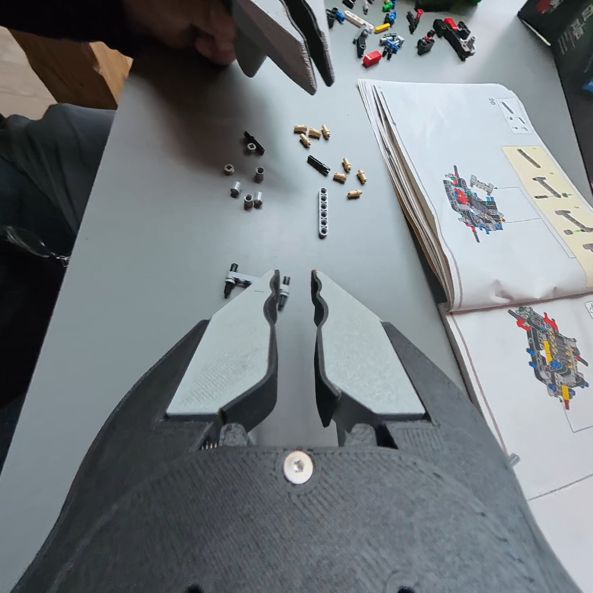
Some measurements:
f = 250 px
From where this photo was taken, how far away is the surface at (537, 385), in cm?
Close to 19 cm.

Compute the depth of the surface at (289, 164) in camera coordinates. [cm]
Estimated at 23 cm.

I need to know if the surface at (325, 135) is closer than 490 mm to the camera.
yes

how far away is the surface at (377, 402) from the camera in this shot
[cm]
Roughly 7 cm.

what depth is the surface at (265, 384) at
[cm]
Around 7 cm.

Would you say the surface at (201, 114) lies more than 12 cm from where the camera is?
yes

